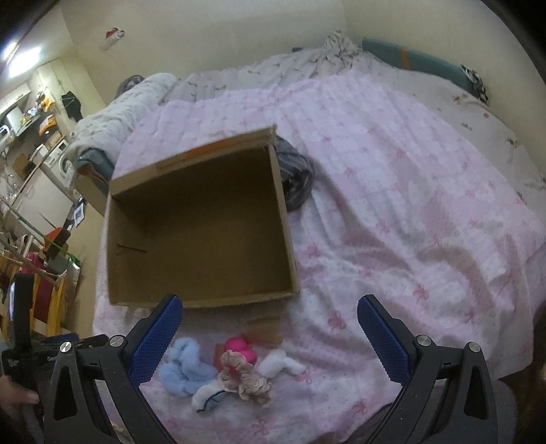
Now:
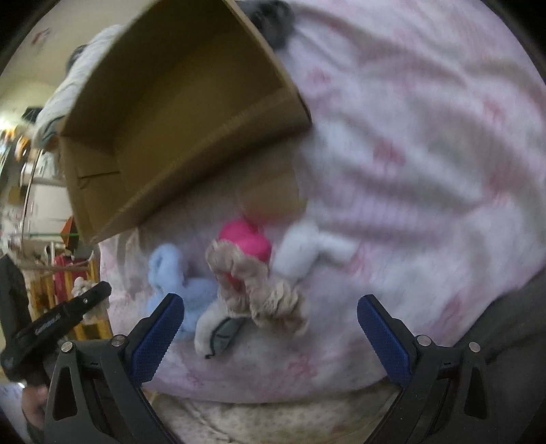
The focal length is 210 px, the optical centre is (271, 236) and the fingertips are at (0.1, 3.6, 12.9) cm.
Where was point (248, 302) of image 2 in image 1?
[238, 385]
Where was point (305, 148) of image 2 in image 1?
[291, 309]
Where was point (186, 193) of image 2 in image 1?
[206, 309]
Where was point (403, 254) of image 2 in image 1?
[332, 375]
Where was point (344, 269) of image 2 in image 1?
[296, 378]
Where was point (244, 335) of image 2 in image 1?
[224, 403]
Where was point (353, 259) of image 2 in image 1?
[302, 373]
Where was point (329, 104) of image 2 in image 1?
[313, 278]
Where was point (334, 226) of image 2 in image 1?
[296, 355]
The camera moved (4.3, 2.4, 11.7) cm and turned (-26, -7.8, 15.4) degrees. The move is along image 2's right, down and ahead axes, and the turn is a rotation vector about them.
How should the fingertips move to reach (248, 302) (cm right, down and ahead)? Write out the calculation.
In image 1: (238, 385)
Lens distortion: too large to triangulate
Depth ≈ 14.4 cm
Right of the camera ≈ -1.6 cm
Down from the camera ≈ 4.7 cm
Offset = (right, down, depth) − fingertips = (-1.6, 4.7, 14.4) − (0.1, 3.6, 12.9) = (-1.7, 1.1, 1.5) cm
Would closing now pinch that exact spot? maybe
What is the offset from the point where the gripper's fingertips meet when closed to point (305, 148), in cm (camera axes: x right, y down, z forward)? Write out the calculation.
In image 1: (291, 309)
Lens distortion: too large to triangulate
Depth ≈ 15.1 cm
Right of the camera ≈ 2.7 cm
Down from the camera ≈ -6.8 cm
Offset = (right, down, depth) − fingertips = (2.7, -6.8, 15.1) − (0.1, 3.6, 12.9) = (2.6, -10.4, 2.2) cm
Would closing now pinch that exact spot? no
